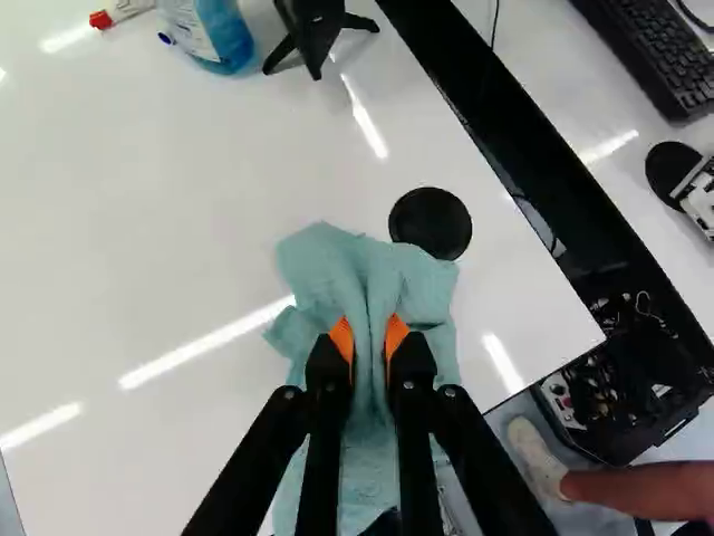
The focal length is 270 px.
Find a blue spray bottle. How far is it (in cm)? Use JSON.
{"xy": [209, 28], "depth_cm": 27.2}
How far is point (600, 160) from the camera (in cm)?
29.6
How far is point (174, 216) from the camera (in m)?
0.292
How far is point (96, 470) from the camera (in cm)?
24.2
